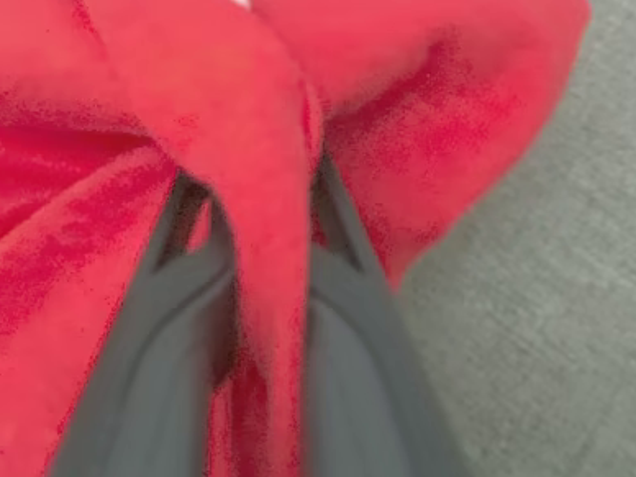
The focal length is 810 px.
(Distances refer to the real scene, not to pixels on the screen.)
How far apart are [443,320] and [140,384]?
0.418 ft

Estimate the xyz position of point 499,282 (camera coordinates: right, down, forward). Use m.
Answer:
(0.041, 0.009, 0.192)

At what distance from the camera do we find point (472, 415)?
0.611 feet

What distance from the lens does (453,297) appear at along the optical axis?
19.1 cm

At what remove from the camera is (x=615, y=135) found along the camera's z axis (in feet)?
0.663

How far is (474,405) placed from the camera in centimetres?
18.7

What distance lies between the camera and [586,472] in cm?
18.5

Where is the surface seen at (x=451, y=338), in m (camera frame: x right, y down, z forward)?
(0.029, 0.022, 0.189)

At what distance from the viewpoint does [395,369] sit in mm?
72

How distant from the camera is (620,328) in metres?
0.192

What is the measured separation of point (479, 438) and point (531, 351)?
22 mm

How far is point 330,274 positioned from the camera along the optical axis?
0.258 ft

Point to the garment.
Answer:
[254,81]
